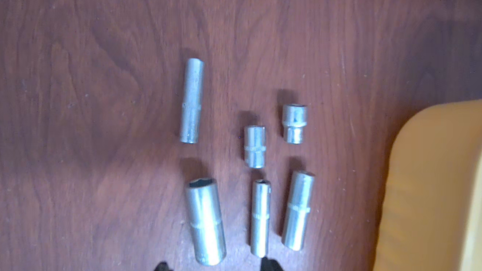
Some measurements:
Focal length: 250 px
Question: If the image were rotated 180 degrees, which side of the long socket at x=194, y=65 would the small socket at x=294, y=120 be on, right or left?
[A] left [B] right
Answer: A

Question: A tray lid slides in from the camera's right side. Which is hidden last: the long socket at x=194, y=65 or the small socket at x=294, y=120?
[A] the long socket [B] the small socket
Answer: A

